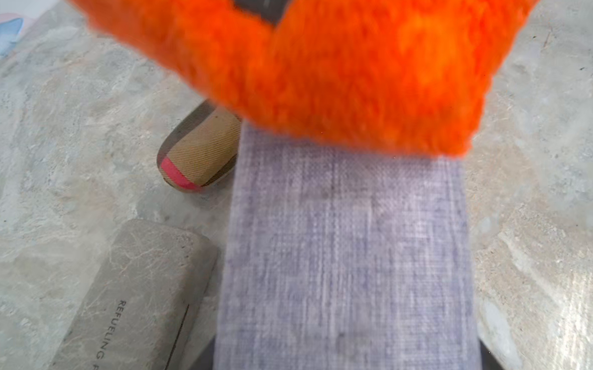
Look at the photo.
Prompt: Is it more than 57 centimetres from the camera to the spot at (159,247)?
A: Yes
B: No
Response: B: No

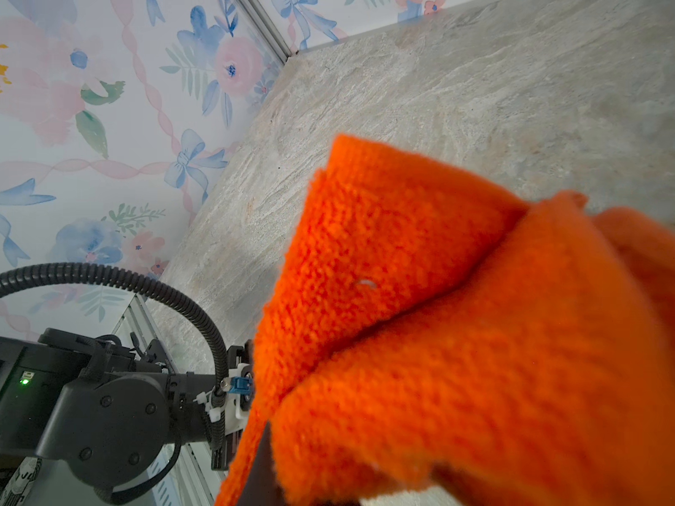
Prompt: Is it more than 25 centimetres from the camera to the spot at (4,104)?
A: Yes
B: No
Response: A: Yes

